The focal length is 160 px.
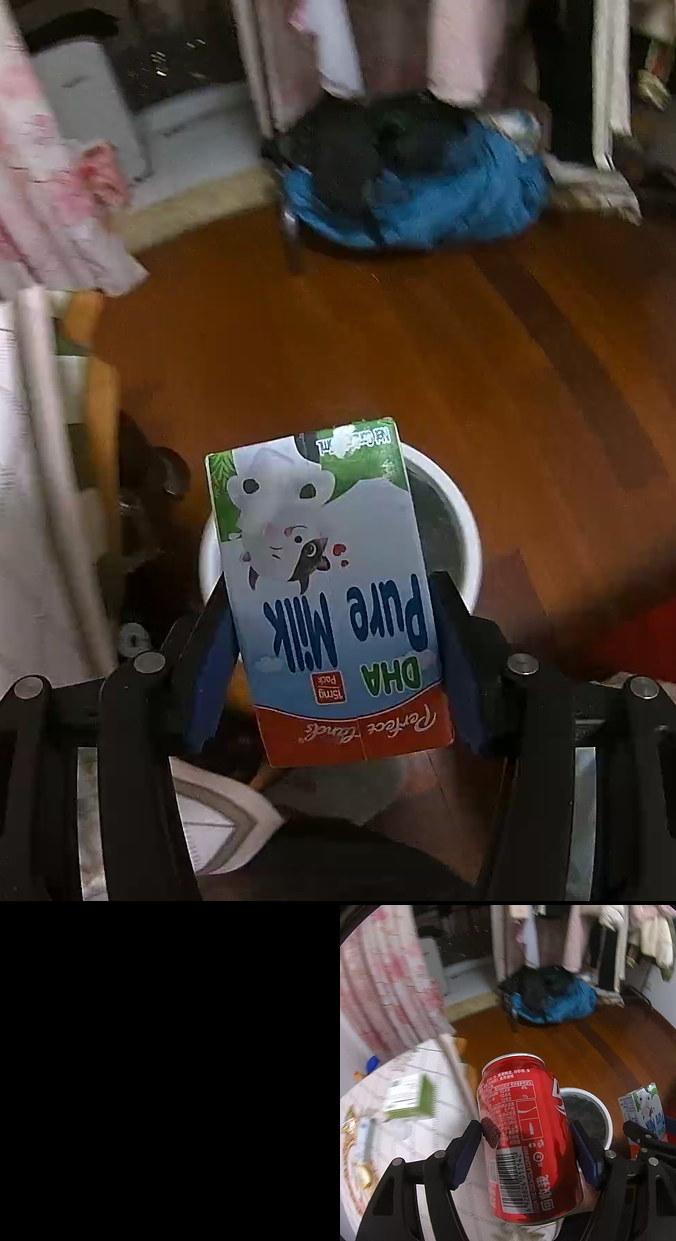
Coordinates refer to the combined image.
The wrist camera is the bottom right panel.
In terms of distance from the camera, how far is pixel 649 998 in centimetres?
105.1

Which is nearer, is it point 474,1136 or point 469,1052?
point 474,1136

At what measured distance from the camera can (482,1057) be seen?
0.915 meters

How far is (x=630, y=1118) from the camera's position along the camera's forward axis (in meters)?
0.133

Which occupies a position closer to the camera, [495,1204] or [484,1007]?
[495,1204]

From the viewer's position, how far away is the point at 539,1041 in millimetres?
938

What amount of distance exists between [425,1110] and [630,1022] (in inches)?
57.49

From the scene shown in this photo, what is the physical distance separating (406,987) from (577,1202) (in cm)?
104.1

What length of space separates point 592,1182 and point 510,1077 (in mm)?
78

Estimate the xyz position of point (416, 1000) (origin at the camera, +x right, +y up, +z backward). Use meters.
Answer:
(-0.562, 0.434, -0.768)

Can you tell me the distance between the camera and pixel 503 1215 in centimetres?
6.5

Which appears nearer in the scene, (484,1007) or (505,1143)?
(505,1143)

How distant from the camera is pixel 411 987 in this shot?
691mm

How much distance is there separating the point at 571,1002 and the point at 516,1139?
981mm

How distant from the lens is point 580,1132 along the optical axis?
87mm

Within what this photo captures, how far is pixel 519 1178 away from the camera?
2.81 inches

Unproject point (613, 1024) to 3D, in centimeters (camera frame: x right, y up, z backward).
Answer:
(79.0, 39.1, -98.6)
